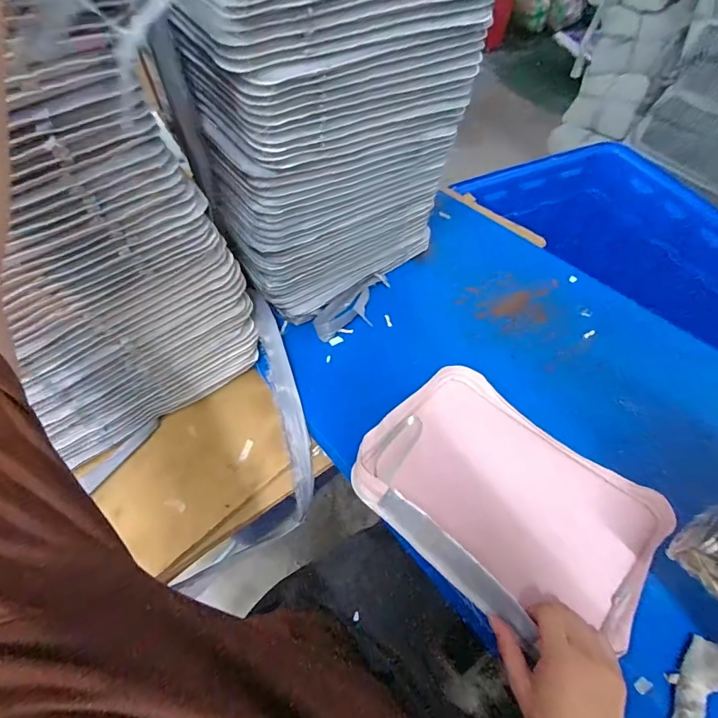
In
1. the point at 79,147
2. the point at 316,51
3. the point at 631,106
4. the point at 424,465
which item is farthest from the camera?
the point at 631,106

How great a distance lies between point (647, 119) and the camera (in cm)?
170.2

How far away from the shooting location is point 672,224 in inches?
46.46

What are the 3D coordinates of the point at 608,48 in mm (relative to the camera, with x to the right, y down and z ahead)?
(1030, -1282, 1745)

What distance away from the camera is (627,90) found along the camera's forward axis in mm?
1743

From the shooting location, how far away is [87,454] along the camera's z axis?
539 mm

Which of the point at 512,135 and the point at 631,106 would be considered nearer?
the point at 631,106

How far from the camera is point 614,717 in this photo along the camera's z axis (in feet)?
1.166

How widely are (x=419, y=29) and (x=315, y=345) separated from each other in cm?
41.7

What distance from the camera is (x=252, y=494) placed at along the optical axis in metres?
0.559

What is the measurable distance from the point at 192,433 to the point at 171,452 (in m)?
0.037

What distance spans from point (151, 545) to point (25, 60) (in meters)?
0.470

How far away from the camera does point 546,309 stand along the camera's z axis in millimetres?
710

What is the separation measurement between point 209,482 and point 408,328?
378 mm

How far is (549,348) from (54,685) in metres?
0.678

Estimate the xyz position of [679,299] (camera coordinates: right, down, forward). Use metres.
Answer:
(0.910, -0.168, 1.200)

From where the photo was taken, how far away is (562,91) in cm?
199.1

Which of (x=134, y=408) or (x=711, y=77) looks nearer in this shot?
(x=134, y=408)

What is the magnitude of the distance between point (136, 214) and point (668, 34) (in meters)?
2.044

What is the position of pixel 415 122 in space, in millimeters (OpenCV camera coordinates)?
(71, -296, 530)

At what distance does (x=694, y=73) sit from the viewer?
1.495 metres

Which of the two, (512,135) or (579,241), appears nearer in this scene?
(579,241)

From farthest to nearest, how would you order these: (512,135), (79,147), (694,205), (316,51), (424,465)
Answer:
(512,135) → (694,205) → (424,465) → (316,51) → (79,147)
